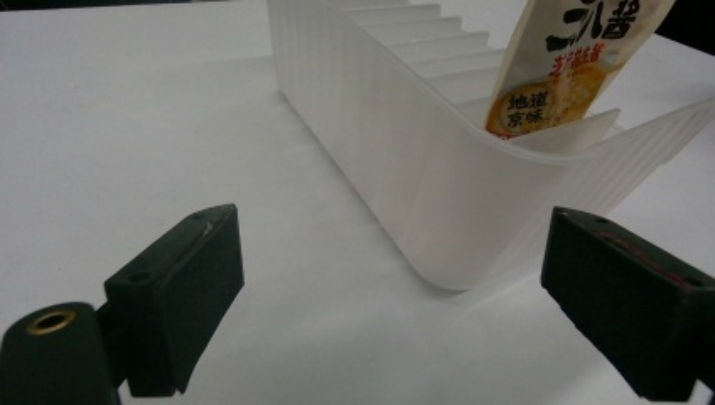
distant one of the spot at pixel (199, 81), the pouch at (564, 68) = The spot at pixel (199, 81).
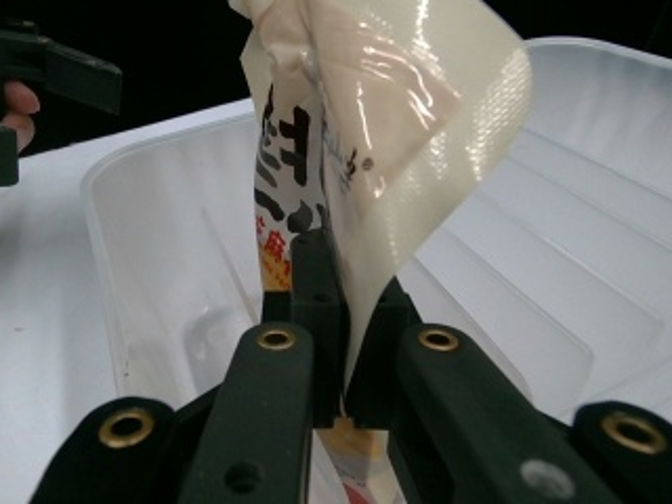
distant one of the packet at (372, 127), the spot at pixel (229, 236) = The spot at pixel (229, 236).
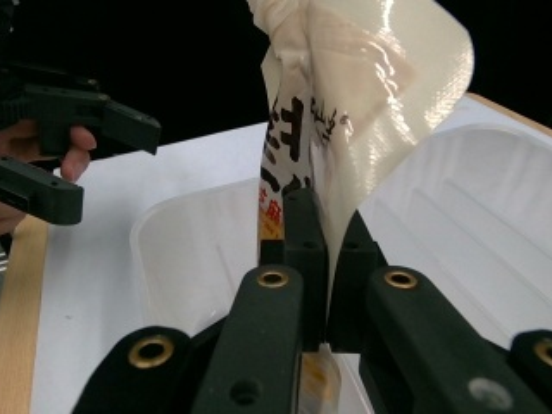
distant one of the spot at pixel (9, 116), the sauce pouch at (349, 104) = The spot at pixel (9, 116).
